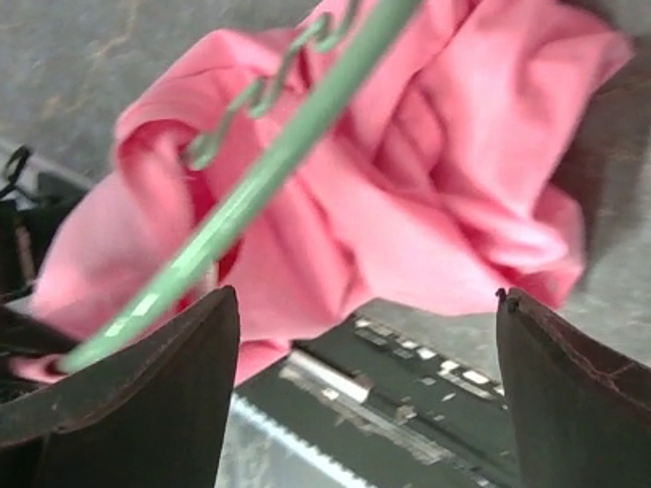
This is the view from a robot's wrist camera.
> From where this photo was taken, how far away is point <358, 422>?
Approx. 0.427 m.
> How far is point <76, 252> from point <550, 456>?
Approx. 0.305 m.
> Tell me the distance from the viewpoint to point <7, 63>.
Approx. 0.664 m.
